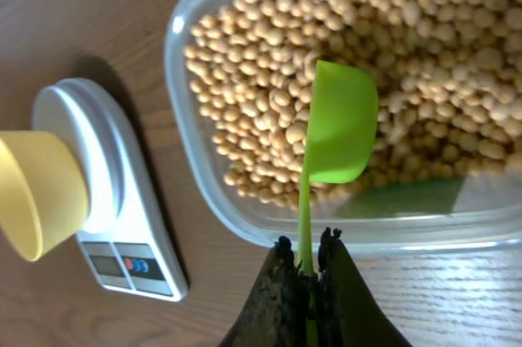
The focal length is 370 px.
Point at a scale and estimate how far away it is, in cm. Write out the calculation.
Location: (122, 239)
Opposite edges: (64, 81), (148, 296)
Size in pixels = sqrt((148 - 64)**2 + (296 - 81)**2) = 231 px
Real size ~ 21.6 cm
Depth = focal length * real size / size in pixels = 370 * 21.6 / 231 = 34.6 cm
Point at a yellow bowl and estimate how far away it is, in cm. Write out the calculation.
Location: (32, 178)
Opposite edges: (12, 131), (58, 243)
Size in pixels = sqrt((58 - 12)**2 + (243 - 131)**2) = 121 px
Real size ~ 10.0 cm
Depth = focal length * real size / size in pixels = 370 * 10.0 / 121 = 30.6 cm
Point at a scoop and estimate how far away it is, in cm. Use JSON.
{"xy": [343, 105], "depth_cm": 12.2}
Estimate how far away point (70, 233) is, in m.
0.322
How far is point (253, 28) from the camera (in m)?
0.153
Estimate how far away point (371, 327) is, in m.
0.055
